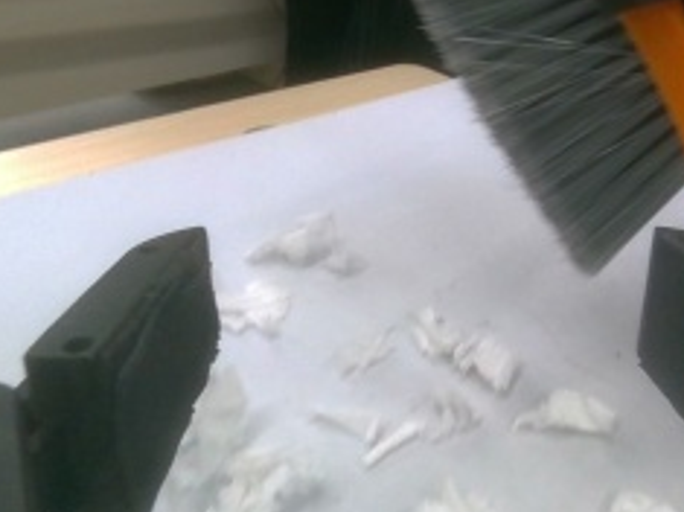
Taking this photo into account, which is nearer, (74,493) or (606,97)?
(74,493)

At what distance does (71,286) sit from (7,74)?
4.199 ft

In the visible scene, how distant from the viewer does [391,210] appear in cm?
38.7

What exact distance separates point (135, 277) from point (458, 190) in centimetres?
35.1

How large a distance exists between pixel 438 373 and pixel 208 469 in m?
0.103

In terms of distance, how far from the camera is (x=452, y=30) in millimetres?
198

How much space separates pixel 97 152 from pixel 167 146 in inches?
1.95

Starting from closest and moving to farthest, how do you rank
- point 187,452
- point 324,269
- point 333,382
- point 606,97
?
point 606,97 < point 187,452 < point 333,382 < point 324,269

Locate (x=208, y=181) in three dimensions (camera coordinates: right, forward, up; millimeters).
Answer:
(-84, 400, 47)

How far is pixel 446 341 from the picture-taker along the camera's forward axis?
0.938 ft

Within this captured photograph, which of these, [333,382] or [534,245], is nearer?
[333,382]

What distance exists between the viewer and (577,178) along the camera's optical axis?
0.212m

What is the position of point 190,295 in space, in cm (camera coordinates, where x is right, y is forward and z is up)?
(-2.1, 8.8, -0.5)

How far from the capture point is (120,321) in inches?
2.82

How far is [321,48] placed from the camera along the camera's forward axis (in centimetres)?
157.3

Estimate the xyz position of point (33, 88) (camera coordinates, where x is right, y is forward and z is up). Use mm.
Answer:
(-688, 1418, 375)

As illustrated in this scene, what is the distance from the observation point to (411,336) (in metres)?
0.294

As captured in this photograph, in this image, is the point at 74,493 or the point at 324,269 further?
the point at 324,269

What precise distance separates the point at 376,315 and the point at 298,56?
1434 mm

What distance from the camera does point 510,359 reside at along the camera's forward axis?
0.909ft

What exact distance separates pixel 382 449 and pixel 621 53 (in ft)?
0.544

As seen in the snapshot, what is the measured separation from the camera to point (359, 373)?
27.3 cm

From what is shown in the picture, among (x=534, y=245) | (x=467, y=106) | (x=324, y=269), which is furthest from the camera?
(x=467, y=106)
